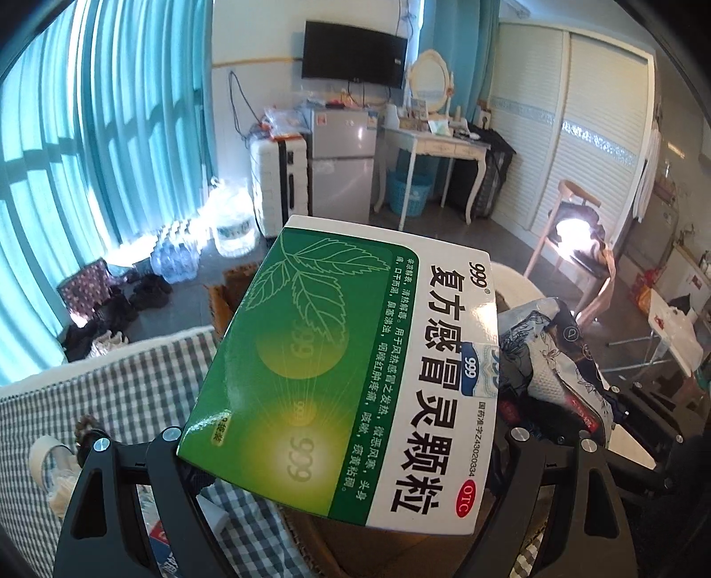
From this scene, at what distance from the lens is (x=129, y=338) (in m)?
1.00

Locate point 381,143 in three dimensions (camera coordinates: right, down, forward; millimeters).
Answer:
(268, -1184, 1745)

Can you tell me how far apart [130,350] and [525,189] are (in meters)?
2.54

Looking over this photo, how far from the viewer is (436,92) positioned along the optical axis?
150.3 cm

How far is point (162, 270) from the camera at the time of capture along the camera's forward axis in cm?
123.9

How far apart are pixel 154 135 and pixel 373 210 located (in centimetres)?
168.9

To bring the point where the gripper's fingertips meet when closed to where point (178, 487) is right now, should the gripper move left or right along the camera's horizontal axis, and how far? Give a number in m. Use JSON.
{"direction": "left", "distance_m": 0.041}

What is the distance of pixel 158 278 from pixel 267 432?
151.7cm

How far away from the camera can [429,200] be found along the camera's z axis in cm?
227.1

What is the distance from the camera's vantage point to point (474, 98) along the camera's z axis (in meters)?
1.64

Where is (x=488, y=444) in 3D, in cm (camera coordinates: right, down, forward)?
(4.0, 3.9, 6.2)

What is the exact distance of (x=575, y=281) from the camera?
63.52 inches

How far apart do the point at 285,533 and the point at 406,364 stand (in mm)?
238

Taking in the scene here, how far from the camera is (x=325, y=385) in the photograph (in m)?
0.07

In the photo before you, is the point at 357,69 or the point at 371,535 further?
the point at 357,69

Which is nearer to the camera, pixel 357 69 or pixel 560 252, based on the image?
pixel 560 252

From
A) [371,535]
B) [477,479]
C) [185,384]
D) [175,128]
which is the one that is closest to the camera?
[477,479]

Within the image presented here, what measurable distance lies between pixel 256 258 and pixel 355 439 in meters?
1.56

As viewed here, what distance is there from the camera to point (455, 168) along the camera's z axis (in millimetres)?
1998

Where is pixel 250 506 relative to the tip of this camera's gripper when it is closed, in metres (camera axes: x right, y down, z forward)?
(-0.092, 0.162, 0.073)

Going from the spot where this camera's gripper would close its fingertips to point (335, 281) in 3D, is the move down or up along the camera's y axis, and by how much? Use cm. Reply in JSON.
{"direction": "up", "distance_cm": 4.2}

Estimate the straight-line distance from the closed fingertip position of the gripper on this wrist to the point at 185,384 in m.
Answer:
0.26

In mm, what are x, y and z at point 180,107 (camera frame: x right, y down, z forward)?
(-1010, -1215, 1126)

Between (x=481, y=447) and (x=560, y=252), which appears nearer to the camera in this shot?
(x=481, y=447)

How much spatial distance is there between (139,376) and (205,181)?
64.99 inches

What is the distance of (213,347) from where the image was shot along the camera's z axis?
32.6cm

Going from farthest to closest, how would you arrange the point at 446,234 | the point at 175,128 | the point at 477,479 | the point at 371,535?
the point at 446,234, the point at 175,128, the point at 371,535, the point at 477,479
